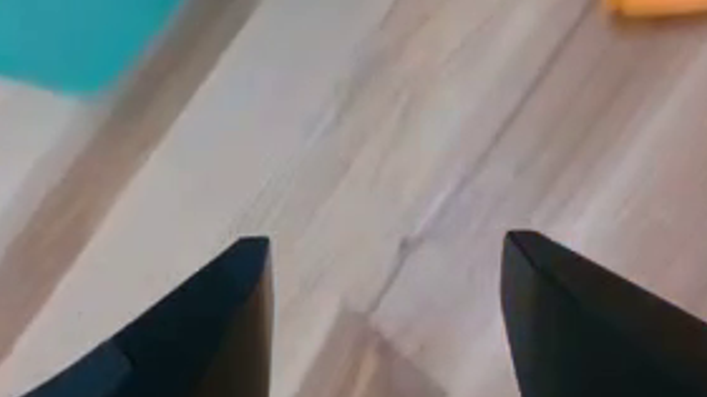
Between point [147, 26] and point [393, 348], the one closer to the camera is point [393, 348].
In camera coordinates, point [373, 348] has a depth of 23.7 centimetres.
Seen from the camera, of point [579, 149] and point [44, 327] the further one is point [44, 327].
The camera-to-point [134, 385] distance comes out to 6.6 centimetres.
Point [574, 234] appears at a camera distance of 22.2 centimetres.
